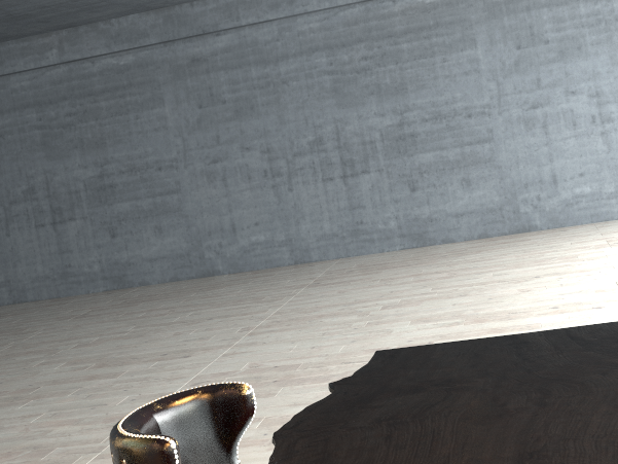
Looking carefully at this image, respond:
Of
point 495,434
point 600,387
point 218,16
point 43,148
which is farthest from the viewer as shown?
point 43,148

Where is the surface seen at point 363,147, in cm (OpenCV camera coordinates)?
(84, -129, 1393)

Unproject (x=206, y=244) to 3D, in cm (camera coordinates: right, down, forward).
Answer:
(-165, 19, 1469)

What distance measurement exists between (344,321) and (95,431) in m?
3.18

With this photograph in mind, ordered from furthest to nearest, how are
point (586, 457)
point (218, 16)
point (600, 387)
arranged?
1. point (218, 16)
2. point (600, 387)
3. point (586, 457)

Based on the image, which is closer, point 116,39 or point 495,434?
point 495,434

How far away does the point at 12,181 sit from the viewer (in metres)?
15.3

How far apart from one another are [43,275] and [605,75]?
9.52m

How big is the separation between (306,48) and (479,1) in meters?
2.69

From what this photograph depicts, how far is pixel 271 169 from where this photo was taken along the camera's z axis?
14298 millimetres

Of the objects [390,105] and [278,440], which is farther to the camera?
[390,105]

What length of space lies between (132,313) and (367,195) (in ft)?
13.4

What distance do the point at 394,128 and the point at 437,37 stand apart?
1495 mm

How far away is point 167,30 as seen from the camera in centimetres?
1422

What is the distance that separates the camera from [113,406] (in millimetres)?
7211

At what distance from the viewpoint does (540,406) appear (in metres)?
2.50

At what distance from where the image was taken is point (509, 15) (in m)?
13.2

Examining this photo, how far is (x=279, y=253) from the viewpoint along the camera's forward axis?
14433mm

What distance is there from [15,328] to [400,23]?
7.06 metres

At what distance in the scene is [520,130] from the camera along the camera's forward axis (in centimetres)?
1339

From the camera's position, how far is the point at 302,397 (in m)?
6.54

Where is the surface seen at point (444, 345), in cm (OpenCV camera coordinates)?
(50, 42, 339)

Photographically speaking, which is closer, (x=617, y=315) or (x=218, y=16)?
(x=617, y=315)
